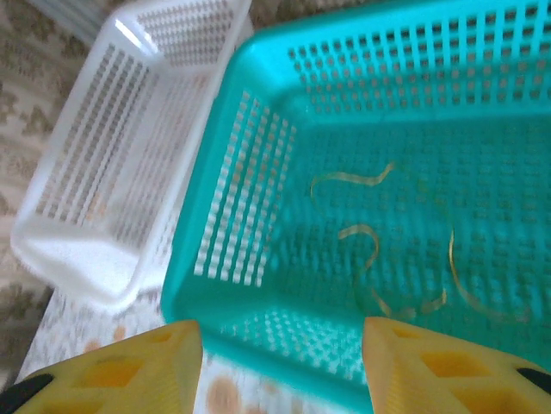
the teal basket seen at column 258, row 129 left or right of hand: Left.
gripper approach offset of the teal basket seen at column 258, row 129: 0.249 m.
